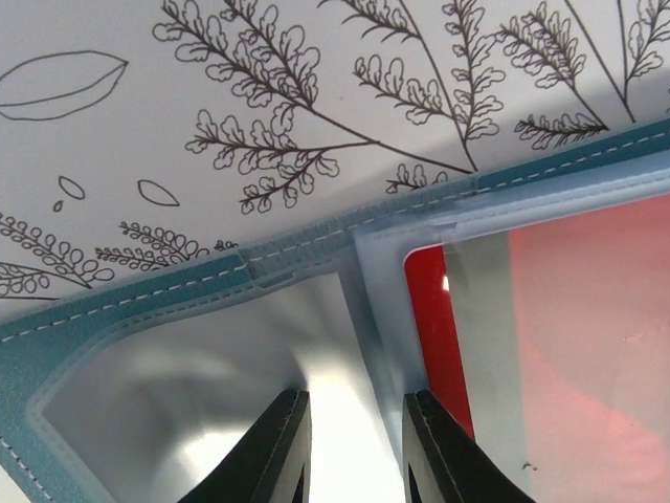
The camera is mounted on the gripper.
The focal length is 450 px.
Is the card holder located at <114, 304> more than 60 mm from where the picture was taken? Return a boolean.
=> True
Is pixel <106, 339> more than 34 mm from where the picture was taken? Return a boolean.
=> True
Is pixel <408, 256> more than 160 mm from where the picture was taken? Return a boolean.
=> False
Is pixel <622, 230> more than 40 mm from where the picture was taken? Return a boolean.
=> True
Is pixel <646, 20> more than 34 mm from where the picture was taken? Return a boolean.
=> True
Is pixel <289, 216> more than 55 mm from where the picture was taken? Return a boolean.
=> True
